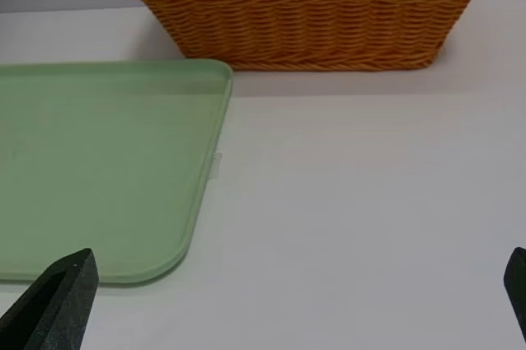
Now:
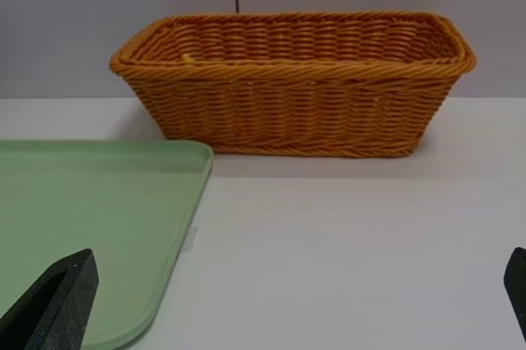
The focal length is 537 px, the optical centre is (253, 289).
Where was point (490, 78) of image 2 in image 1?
out of view
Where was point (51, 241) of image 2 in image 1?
[86, 172]
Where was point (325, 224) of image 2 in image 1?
[343, 146]
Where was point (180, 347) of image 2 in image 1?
[214, 272]
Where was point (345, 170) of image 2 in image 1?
[364, 86]
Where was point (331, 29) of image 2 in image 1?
out of view
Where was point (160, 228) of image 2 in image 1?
[187, 155]
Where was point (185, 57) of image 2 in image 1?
out of view
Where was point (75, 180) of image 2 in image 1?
[100, 106]
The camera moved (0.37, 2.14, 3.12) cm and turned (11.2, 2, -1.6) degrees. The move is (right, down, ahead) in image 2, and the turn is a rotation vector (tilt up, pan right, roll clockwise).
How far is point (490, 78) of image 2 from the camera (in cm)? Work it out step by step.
Match in image 1: out of view, so can't triangulate
Estimated depth ~ 57.5 cm
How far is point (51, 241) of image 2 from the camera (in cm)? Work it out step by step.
Match in image 1: (86, 172)
Lens distortion: small
With the camera's turn undone = (86, 172) rotated by (-11.2, -2, 1.6) degrees = (71, 273)
Parallax in y = 273 - 241 = 32 px
Pixels from centre = 273 - 289 = -16 px
Depth = (focal length * move down - pixels from centre * move ahead) / parallax = (537 * 2.14 - (-16) * 3.12) / 32 = (1149.18 - (-49.92)) / 32 = 1199.1 / 32 = 37.5 cm
